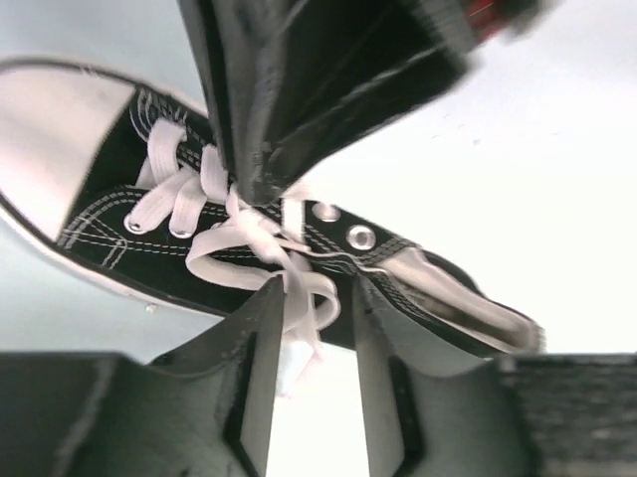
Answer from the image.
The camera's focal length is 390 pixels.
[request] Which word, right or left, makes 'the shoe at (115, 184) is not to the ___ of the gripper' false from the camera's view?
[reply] left
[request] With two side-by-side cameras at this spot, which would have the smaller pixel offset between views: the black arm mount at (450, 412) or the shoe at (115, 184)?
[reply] the shoe
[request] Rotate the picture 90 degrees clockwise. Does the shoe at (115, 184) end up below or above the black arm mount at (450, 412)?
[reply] above
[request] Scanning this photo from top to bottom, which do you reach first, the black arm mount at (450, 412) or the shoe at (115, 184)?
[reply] the shoe
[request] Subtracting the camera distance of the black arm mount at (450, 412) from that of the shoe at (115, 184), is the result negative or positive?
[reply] positive
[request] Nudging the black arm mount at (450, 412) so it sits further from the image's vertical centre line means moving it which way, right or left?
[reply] right
